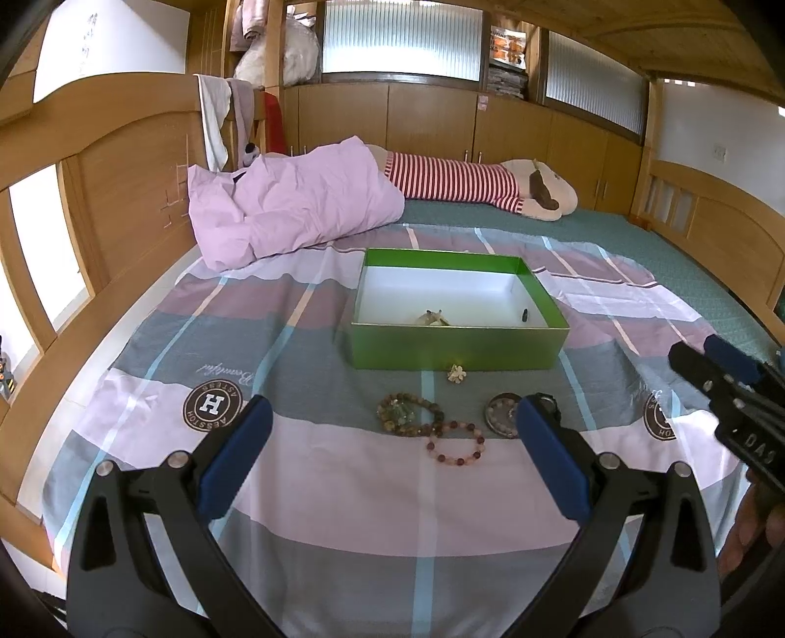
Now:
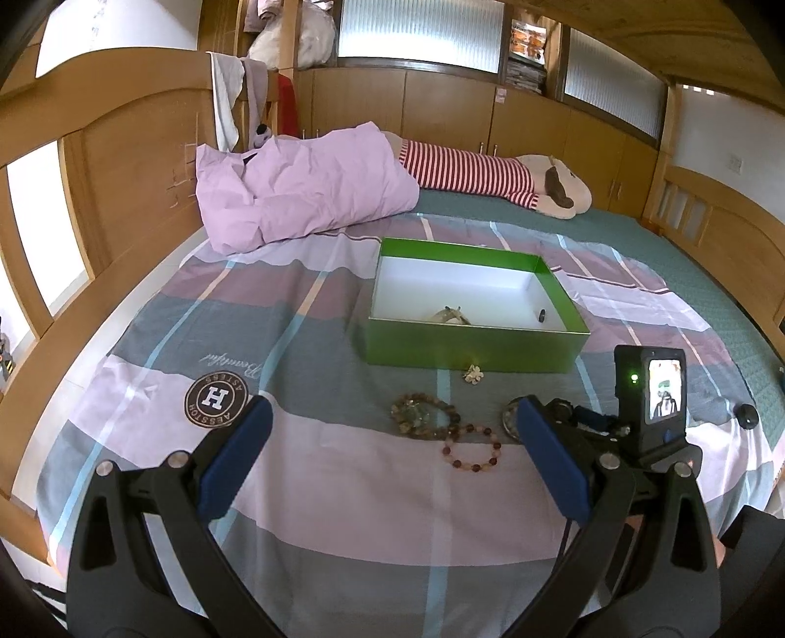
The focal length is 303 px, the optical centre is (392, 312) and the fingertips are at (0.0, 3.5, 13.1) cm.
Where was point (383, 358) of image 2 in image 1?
[369, 363]
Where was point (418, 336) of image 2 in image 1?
[402, 340]
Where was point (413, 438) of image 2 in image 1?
[398, 435]
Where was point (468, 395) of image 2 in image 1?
[452, 393]
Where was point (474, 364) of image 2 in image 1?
[456, 364]
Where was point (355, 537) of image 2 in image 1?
[347, 531]
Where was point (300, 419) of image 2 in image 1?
[292, 422]
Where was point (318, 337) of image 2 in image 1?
[307, 345]
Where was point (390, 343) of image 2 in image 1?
[375, 347]
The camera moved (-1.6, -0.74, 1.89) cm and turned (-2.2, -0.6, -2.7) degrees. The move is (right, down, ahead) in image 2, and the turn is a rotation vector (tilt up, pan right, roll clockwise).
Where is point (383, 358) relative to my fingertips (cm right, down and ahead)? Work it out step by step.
Same point in image 1: (369, 363)
Lens distortion: small
Corrected for the turn = (369, 363) rotated by (2.2, 0.6, 2.7) degrees = (370, 350)
Disparity in x = 370 - 383 = -13 px
Pixels from centre = 370 - 392 = -22 px
Depth = (focal length × move right - pixels from centre × move ahead) / disparity = (303 × (-1.6) - (-22) × 1.89) / (-13) = (-484.8 - (-41.58)) / (-13) = -443.22 / (-13) = 34.1 cm
Right of the camera = (x - centre x) × depth / focal length = (383 - 392) × 34.1 / 303 = -1.0 cm
Down from the camera = (y - centre y) × depth / focal length = (358 - 312) × 34.1 / 303 = 5.2 cm
Offset = (right, down, depth) - fingertips = (-1.0, 5.2, 34.1) - (0.0, 3.5, 13.1) = (-1.0, 1.7, 21.0) cm
Between the fingers? no
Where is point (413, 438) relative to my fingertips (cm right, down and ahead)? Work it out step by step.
Same point in image 1: (398, 435)
Lens distortion: too large to triangulate
Estimated depth ≈ 28.0 cm
Right of the camera ≈ 2.1 cm
Down from the camera ≈ 12.5 cm
Offset = (right, down, depth) - fingertips = (2.1, 12.5, 28.0) - (0.0, 3.5, 13.1) = (2.1, 9.0, 14.9) cm
Between the fingers? no
